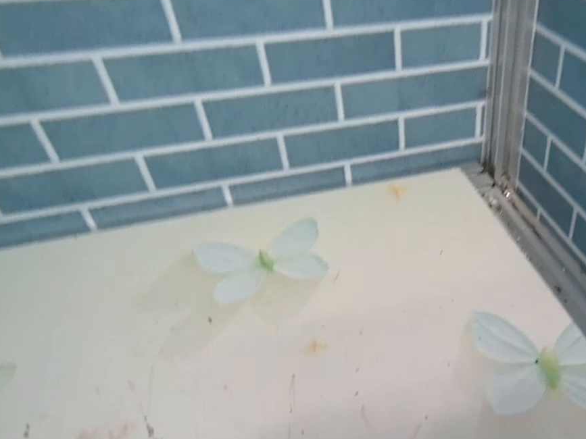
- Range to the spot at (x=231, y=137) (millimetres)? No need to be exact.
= 492
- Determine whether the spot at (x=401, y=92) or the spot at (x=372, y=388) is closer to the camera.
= spot at (x=372, y=388)
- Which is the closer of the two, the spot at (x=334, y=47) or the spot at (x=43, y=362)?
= spot at (x=43, y=362)
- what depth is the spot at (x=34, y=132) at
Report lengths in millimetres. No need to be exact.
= 480
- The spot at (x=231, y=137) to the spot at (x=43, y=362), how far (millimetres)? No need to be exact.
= 232
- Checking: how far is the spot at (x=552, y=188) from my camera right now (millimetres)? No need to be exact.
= 425
